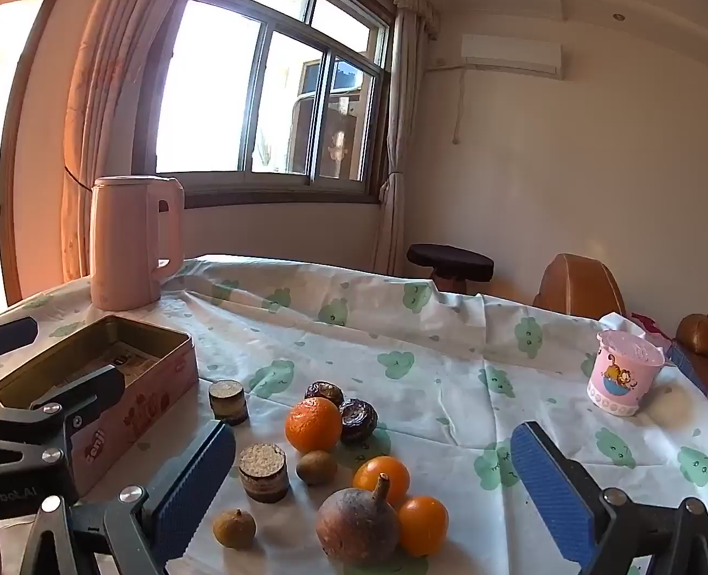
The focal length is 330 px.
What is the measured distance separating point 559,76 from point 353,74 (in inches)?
59.87

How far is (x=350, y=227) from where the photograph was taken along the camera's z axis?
7.441 feet

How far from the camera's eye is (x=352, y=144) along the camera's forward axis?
222.2 centimetres

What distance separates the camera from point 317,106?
1.81m

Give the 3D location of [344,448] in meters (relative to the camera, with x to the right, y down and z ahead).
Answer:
(-0.009, 0.130, 0.247)

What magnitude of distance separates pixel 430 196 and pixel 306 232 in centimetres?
116.3

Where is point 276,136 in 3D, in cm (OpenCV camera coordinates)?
(-43.0, -84.4, 167.7)

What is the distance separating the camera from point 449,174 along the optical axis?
2.44m

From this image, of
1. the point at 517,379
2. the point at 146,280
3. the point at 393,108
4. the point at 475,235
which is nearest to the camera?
the point at 517,379

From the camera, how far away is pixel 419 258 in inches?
83.95

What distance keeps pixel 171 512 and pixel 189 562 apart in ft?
0.45

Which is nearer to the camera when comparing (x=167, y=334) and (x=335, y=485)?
(x=335, y=485)

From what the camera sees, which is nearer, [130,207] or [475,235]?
[130,207]

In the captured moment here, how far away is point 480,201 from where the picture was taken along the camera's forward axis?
2.36m

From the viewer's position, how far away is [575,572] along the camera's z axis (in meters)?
0.12

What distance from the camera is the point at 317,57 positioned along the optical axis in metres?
1.70

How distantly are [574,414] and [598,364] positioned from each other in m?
0.08

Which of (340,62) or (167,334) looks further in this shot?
(340,62)

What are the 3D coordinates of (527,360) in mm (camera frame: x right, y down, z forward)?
(239, 95, 406)

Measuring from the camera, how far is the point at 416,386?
13.59 inches

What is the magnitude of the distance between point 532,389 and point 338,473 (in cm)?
26.6

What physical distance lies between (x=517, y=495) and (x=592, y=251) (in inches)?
94.92

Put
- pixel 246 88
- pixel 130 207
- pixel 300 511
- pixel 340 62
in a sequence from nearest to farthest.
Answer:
pixel 300 511, pixel 130 207, pixel 246 88, pixel 340 62
